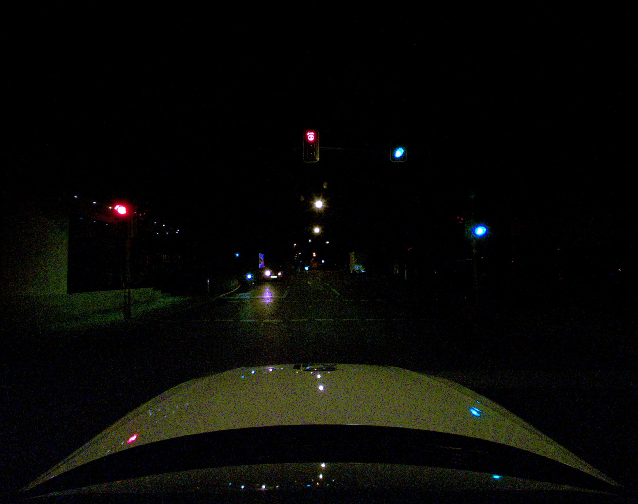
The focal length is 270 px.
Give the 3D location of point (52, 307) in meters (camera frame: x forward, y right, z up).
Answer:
(6.66, -6.87, -1.40)

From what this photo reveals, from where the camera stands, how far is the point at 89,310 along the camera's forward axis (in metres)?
7.79

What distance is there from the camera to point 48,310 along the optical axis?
6.55 m

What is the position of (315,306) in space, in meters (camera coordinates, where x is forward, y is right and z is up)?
(9.64, -0.14, -1.94)

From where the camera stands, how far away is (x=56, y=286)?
6775 millimetres

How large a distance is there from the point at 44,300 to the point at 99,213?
118 inches

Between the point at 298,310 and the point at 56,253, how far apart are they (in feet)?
22.3

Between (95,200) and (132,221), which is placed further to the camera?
(132,221)

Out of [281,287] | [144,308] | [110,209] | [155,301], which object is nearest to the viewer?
[110,209]

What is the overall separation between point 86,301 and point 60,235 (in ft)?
6.62

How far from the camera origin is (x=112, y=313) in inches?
318

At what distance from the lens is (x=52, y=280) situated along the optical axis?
264 inches

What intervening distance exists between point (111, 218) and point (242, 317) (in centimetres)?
565

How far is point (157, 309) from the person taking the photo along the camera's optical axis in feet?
29.0

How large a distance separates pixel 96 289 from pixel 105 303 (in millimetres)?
609

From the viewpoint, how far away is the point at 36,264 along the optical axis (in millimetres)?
6332

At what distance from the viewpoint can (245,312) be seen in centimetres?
858

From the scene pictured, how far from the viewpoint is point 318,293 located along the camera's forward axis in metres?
14.2

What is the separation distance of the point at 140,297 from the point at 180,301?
1.45 meters

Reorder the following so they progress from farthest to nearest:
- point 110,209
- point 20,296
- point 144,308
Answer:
point 144,308, point 110,209, point 20,296

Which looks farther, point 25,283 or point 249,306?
point 249,306

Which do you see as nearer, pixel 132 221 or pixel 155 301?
pixel 132 221

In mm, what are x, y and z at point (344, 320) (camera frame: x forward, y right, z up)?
(7164, 671, -1832)
